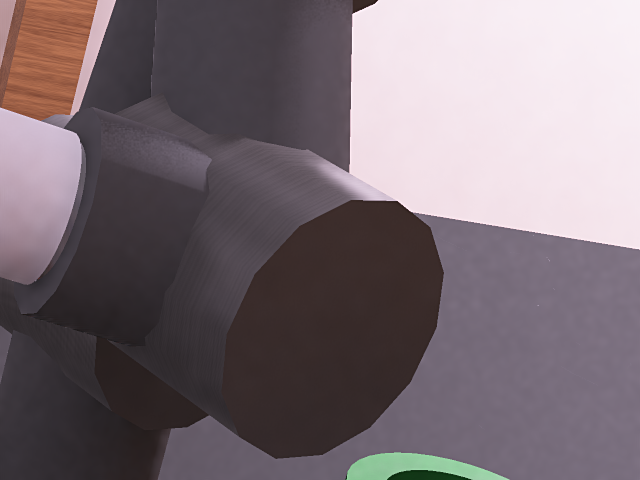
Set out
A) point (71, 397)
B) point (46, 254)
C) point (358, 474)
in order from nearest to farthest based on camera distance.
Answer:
point (46, 254) → point (71, 397) → point (358, 474)

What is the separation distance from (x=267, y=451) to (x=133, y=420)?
0.138 m

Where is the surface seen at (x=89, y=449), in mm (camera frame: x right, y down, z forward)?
(-92, 83, 907)

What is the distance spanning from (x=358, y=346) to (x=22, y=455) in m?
0.202

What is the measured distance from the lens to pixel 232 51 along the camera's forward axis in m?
0.797

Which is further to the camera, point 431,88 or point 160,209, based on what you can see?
point 431,88

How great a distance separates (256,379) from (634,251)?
997mm

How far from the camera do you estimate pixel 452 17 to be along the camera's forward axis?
383.0cm

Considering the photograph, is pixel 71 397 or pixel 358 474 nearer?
pixel 71 397

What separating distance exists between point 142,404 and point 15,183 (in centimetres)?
17.6

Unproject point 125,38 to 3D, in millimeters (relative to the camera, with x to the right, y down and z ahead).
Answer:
(-75, -77, 876)

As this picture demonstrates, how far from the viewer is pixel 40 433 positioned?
906 mm

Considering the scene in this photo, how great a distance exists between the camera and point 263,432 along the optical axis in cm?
75.5

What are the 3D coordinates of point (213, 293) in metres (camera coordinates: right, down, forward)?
(-0.034, 0.017, 0.733)

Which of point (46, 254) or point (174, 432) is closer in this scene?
point (46, 254)

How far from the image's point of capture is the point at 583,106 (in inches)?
148.92

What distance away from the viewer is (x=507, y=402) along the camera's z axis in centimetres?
131.7

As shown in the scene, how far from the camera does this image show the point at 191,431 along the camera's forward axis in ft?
3.778

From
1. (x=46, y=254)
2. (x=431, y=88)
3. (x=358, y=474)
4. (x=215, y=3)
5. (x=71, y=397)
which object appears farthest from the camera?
(x=431, y=88)

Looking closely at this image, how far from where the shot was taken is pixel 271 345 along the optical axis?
2.430ft

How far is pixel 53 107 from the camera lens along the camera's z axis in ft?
13.211

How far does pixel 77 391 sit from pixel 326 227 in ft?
0.659

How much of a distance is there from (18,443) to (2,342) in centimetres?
28.9
